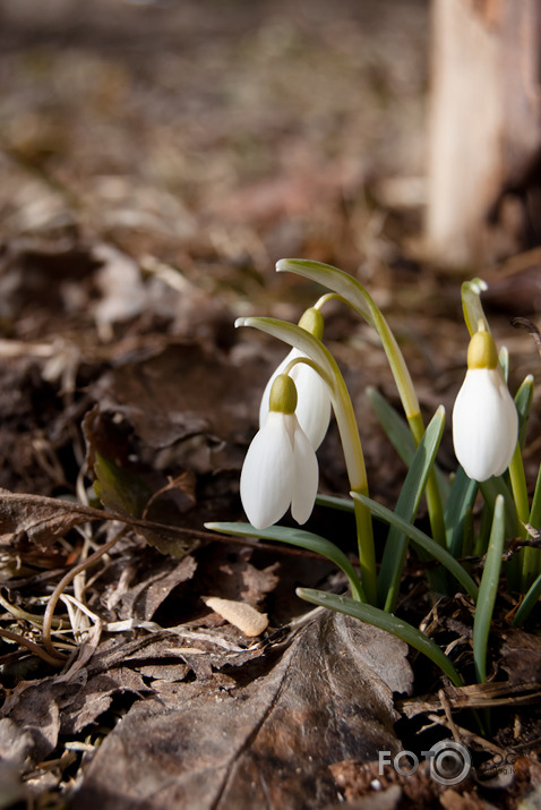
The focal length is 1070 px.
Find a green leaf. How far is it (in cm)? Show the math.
Position in the image: (408, 513)
Edge pixels: (380, 604), (441, 407)
Apparent span = √((441 - 380)² + (604 - 407)²) = 206 px
True span ≈ 4.3 cm
Distance from the camera = focal length · true span / apparent span = 1070 · 4.3 / 206 = 22.3 cm
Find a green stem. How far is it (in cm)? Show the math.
Position in the image: (392, 354)
Edge pixels: (328, 265), (444, 546)
Apparent span = √((444 - 328)² + (546 - 265)²) = 304 px
True span ≈ 6.2 cm
Distance from the camera = focal length · true span / apparent span = 1070 · 6.2 / 304 = 21.8 cm
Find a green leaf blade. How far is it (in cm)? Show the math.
Position in the image: (489, 590)
Edge pixels: (478, 679), (500, 495)
Apparent span = √((500 - 478)² + (679 - 495)²) = 185 px
True span ≈ 3.5 cm
Distance from the camera = focal length · true span / apparent span = 1070 · 3.5 / 185 = 20.2 cm
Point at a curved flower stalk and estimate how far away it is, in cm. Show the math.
Position in the image: (344, 431)
Edge pixels: (292, 324), (376, 598)
Apparent span = √((376 - 292)² + (598 - 324)²) = 287 px
True span ≈ 5.7 cm
Distance from the camera = focal length · true span / apparent span = 1070 · 5.7 / 287 = 21.3 cm
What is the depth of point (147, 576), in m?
0.244
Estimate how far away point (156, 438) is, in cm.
26.7
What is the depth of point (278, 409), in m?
0.203
